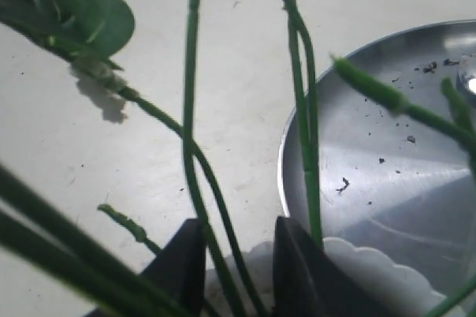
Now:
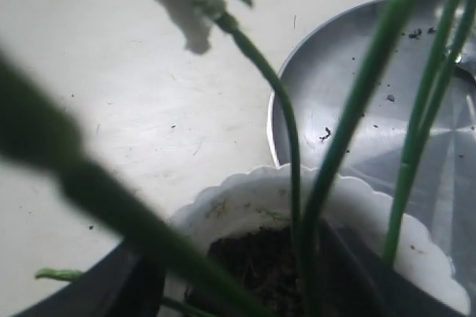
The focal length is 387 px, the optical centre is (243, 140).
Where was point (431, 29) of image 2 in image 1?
[447, 61]
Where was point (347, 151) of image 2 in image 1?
[369, 202]
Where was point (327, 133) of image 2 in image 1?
[345, 184]
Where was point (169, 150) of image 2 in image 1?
[178, 215]
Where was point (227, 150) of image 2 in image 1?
[238, 211]
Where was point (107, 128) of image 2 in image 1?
[115, 196]
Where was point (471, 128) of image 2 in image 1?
out of view
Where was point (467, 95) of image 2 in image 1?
out of view
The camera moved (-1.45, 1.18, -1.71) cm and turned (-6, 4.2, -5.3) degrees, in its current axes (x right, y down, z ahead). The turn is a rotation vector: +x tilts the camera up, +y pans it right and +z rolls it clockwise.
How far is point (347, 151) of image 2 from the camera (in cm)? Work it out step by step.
Same point in image 1: (369, 202)
Lens distortion: small
Corrected for the turn = (369, 202) rotated by (6, -4.2, 5.3) degrees = (333, 170)
Shift in y = 170 - 151 = 19 px
Pixels from centre = 170 - 140 = 30 px
Depth = (focal length × move down - pixels from centre × move ahead) / shift = (387 × 1.18 - 30 × (-1.71)) / 19 = (456.66 - (-51.3)) / 19 = 507.96 / 19 = 26.7 cm
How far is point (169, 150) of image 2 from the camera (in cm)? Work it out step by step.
Same point in image 1: (178, 215)
Lens distortion: small
Corrected for the turn = (178, 215) rotated by (6, -4.2, 5.3) degrees = (145, 167)
Shift in x = 145 - 169 = -24 px
Pixels from centre = 145 - 243 = -98 px
Depth = (focal length × move right - pixels from centre × move ahead) / shift = (387 × (-1.45) - (-98) × (-1.71)) / (-24) = (-561.15 - 167.58) / (-24) = -728.73 / (-24) = 30.4 cm
